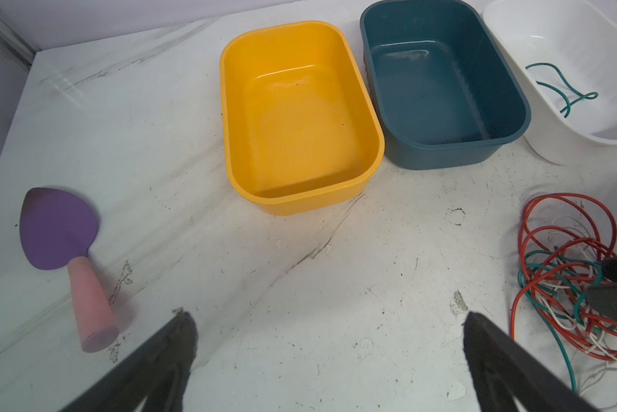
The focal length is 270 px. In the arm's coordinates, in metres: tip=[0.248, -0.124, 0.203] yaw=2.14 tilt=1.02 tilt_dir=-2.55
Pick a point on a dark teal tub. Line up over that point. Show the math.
Dark teal tub: at (452, 107)
Going straight down, the gripper lands at: (337, 345)
Offset right in the image ≈ 0.166 m
Offset up in the image ≈ 0.264 m
Image right, in the arm's axes = (cos(yaw), sin(yaw)) = (cos(2.14), sin(2.14)) = (-0.539, 0.842)
Image up, in the arm's axes = (-sin(yaw), cos(yaw)) = (-0.842, -0.539)
Move = offset right × image right + offset up × image up = 0.166 × (-0.539, 0.842) + 0.264 × (-0.842, -0.539) = (-0.312, -0.003) m
Goal = tip + move = (0.248, -0.124) + (-0.312, -0.003) = (-0.064, -0.127) m
Distance to move = √((-0.312)² + (-0.003)²) = 0.312 m
Lined up to begin with (within 0.02 m)? 0.312 ≥ 0.02, so no
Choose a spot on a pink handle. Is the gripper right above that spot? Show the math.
Pink handle: at (94, 318)
Going straight down, the gripper lands at: (337, 345)
Offset right in the image ≈ -0.214 m
Offset up in the image ≈ 0.020 m
Image right, in the arm's axes = (cos(yaw), sin(yaw)) = (cos(2.14), sin(2.14)) = (-0.539, 0.842)
Image up, in the arm's axes = (-sin(yaw), cos(yaw)) = (-0.842, -0.539)
Move = offset right × image right + offset up × image up = -0.214 × (-0.539, 0.842) + 0.020 × (-0.842, -0.539) = (0.099, -0.191) m
Goal = tip + move = (0.248, -0.124) + (0.099, -0.191) = (0.347, -0.315) m
Distance to move = √(0.099² + (-0.191)²) = 0.215 m
Lined up (within 0.02 m)? 0.215 ≥ 0.02, so no
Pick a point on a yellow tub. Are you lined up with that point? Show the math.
Yellow tub: at (303, 139)
Going straight down, the gripper lands at: (337, 345)
Offset right in the image ≈ -0.040 m
Offset up in the image ≈ 0.219 m
Image right, in the arm's axes = (cos(yaw), sin(yaw)) = (cos(2.14), sin(2.14)) = (-0.539, 0.842)
Image up, in the arm's axes = (-sin(yaw), cos(yaw)) = (-0.842, -0.539)
Move = offset right × image right + offset up × image up = -0.040 × (-0.539, 0.842) + 0.219 × (-0.842, -0.539) = (-0.163, -0.152) m
Goal = tip + move = (0.248, -0.124) + (-0.163, -0.152) = (0.085, -0.276) m
Distance to move = √((-0.163)² + (-0.152)²) = 0.223 m
Lined up (within 0.02 m)? 0.223 ≥ 0.02, so no
